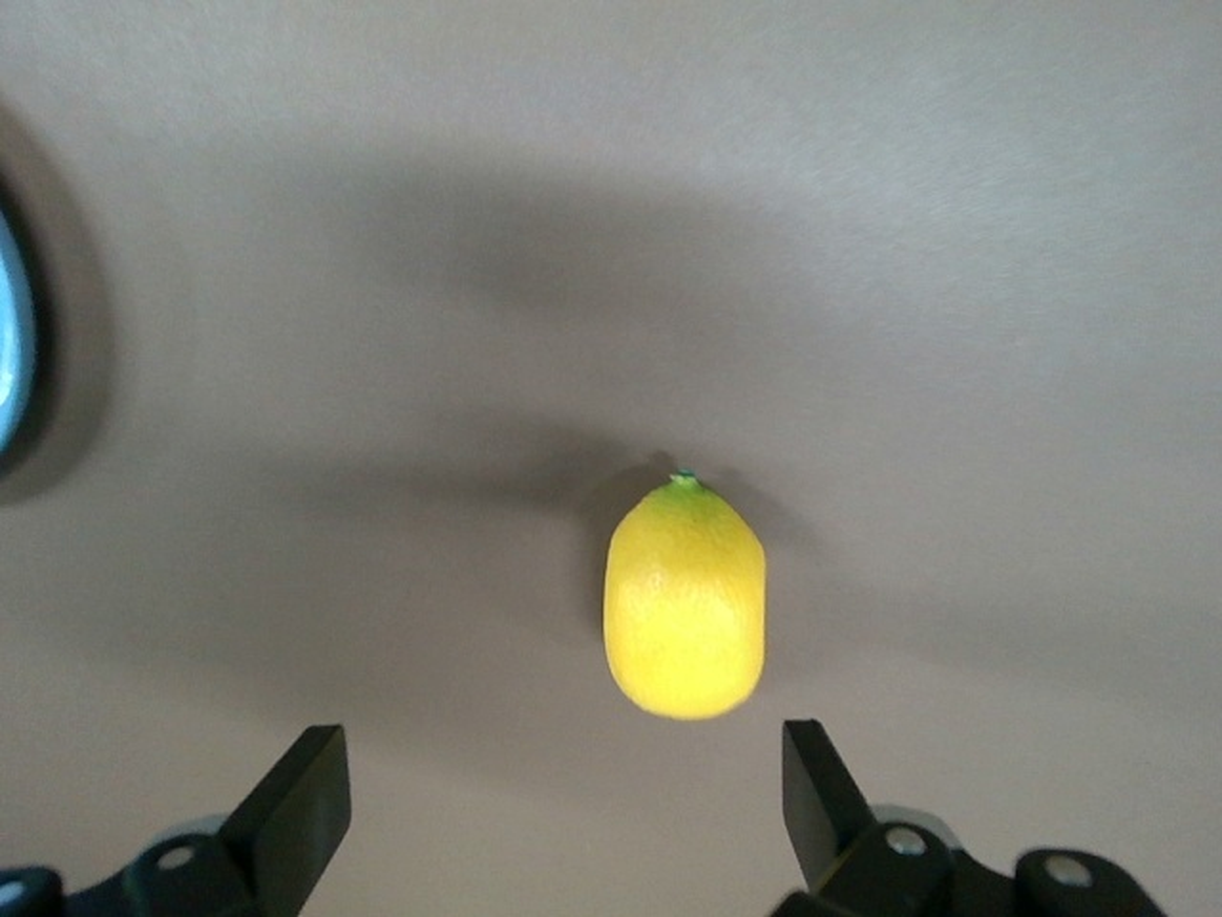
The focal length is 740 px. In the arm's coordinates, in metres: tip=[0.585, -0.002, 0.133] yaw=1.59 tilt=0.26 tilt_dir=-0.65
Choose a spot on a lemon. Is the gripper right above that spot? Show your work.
Lemon: at (684, 558)
Where the gripper would land: (622, 559)
Offset right in the picture ≈ 0.021 m
Offset up in the picture ≈ 0.004 m
Picture right, in the arm's axes = (cos(yaw), sin(yaw)) = (cos(1.59), sin(1.59)) = (-0.019, 1.000)
Picture up, in the arm's axes = (-sin(yaw), cos(yaw)) = (-1.000, -0.019)
Move = offset right × picture right + offset up × picture up = 0.021 × (-0.019, 1.000) + 0.004 × (-1.000, -0.019) = (-0.004, 0.021) m
Goal = tip + move = (0.585, -0.002) + (-0.004, 0.021) = (0.581, 0.019) m
Distance to move = √((-0.004)² + 0.021²) = 0.021 m
Lined up (within 0.02 m)? 0.021 ≥ 0.02, so no
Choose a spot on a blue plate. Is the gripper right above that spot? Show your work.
Blue plate: at (14, 281)
Where the gripper would land: (622, 559)
Offset right in the picture ≈ -0.234 m
Offset up in the picture ≈ 0.089 m
Picture right, in the arm's axes = (cos(yaw), sin(yaw)) = (cos(1.59), sin(1.59)) = (-0.019, 1.000)
Picture up, in the arm's axes = (-sin(yaw), cos(yaw)) = (-1.000, -0.019)
Move = offset right × picture right + offset up × picture up = -0.234 × (-0.019, 1.000) + 0.089 × (-1.000, -0.019) = (-0.085, -0.236) m
Goal = tip + move = (0.585, -0.002) + (-0.085, -0.236) = (0.500, -0.238) m
Distance to move = √((-0.085)² + (-0.236)²) = 0.251 m
Lined up (within 0.02 m)? 0.251 ≥ 0.02, so no
